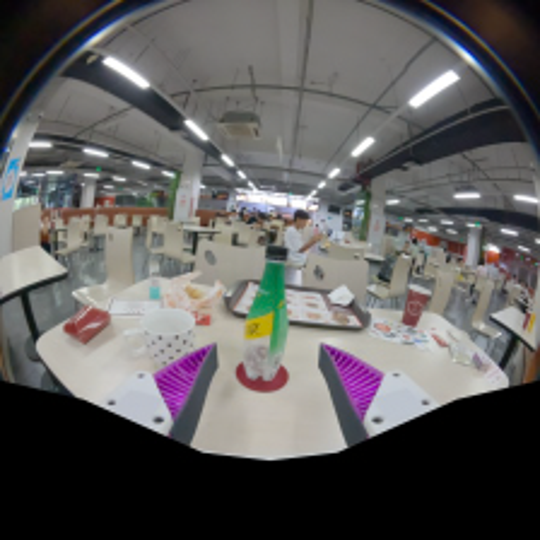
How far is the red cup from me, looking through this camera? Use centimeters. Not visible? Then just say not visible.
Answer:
From where the picture was taken, the red cup is about 54.4 centimetres away.
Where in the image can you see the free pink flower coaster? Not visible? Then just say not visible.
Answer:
not visible
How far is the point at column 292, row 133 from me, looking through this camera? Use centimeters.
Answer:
The point at column 292, row 133 appears at a camera distance of 442.8 centimetres.
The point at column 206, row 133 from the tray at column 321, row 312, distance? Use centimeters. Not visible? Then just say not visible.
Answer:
The real-world distance between the point at column 206, row 133 and the tray at column 321, row 312 is approximately 431.8 centimetres.
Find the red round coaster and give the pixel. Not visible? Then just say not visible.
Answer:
column 263, row 384
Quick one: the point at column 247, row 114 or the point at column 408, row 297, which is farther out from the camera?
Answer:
For the point at column 408, row 297 versus the point at column 247, row 114, the deeper object is the point at column 247, row 114.
